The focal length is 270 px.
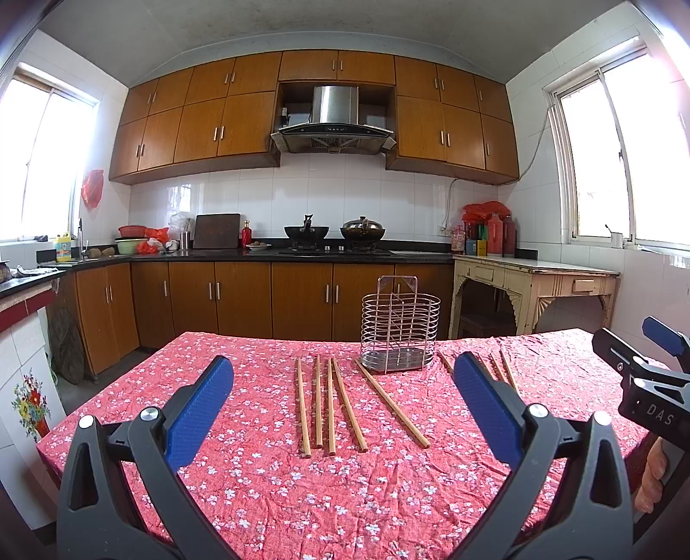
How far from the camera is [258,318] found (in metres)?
1.59

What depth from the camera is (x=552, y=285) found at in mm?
836

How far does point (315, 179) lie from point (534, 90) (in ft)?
6.66

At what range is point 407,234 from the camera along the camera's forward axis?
2.13 meters

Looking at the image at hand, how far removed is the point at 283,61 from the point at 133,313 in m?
2.24

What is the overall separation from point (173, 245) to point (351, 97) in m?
1.87

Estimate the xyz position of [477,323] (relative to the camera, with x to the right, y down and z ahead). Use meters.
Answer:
(0.711, 0.231, 1.288)

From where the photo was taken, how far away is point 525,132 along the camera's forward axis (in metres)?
1.56

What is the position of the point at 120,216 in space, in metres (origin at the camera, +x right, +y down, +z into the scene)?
(-2.138, -0.603, 1.814)

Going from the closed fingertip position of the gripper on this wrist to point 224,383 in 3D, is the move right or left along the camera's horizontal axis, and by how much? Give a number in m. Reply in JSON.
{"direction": "left", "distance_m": 0.051}

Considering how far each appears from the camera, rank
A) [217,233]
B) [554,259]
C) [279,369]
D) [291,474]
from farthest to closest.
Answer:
[217,233] > [554,259] > [279,369] > [291,474]

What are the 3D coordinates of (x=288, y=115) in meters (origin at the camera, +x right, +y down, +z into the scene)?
(-0.472, -1.401, 1.923)

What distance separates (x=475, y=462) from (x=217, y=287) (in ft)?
5.34

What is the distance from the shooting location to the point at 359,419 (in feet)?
1.05

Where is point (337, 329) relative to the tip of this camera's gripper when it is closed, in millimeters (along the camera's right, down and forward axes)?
(-39, 273, 1503)

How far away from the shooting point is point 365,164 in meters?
2.04

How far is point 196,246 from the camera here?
1942 mm

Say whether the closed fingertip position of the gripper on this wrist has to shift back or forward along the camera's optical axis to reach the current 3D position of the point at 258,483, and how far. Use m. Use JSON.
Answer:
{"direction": "forward", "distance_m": 0.065}

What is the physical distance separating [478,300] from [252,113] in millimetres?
2049

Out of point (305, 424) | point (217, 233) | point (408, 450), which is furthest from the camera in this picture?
point (217, 233)

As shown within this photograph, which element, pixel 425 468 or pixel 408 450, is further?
pixel 408 450

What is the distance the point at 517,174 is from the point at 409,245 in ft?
3.80

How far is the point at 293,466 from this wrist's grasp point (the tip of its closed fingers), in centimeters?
19.4

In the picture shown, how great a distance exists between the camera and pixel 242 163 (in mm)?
1828

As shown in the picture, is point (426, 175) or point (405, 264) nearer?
point (405, 264)

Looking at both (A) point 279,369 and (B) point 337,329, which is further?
(B) point 337,329

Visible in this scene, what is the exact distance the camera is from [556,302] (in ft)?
4.70
